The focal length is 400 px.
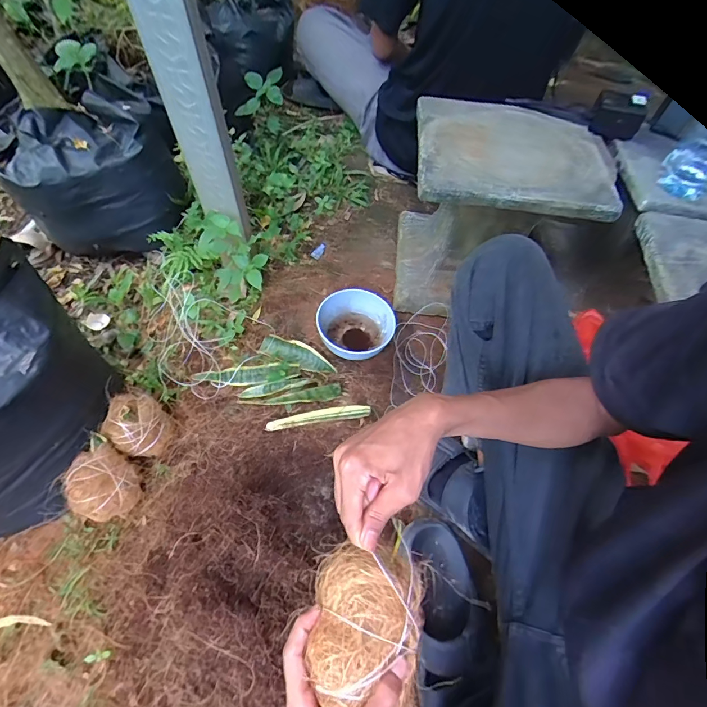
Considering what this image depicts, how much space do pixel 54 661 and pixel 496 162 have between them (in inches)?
38.95

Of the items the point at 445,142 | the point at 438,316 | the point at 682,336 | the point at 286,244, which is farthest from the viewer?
the point at 286,244

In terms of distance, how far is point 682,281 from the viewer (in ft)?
1.82

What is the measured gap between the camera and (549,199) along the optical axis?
0.64 metres

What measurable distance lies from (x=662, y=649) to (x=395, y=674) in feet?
0.61

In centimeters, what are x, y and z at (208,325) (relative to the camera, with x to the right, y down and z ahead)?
(-29.2, -5.6, 80.4)

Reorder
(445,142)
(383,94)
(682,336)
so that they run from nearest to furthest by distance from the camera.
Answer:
(682,336) < (445,142) < (383,94)

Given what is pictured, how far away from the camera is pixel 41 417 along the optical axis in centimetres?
51.5

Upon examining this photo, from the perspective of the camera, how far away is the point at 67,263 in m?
0.92

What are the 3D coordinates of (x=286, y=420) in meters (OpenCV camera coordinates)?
(-0.120, 0.120, 0.715)

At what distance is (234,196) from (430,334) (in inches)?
18.35

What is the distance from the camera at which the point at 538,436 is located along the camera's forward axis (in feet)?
1.27

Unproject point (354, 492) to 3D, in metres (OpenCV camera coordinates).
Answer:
(0.001, 0.102, 0.295)

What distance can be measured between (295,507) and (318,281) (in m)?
0.49

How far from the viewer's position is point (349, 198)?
3.578ft

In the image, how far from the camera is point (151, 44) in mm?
526

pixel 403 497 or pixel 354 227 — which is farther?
pixel 354 227

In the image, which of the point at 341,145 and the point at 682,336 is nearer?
the point at 682,336

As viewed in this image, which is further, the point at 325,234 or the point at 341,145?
the point at 341,145

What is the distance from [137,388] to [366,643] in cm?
61.3

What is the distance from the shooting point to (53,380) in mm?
518

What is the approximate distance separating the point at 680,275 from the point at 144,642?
888mm

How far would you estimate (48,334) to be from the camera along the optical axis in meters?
0.50
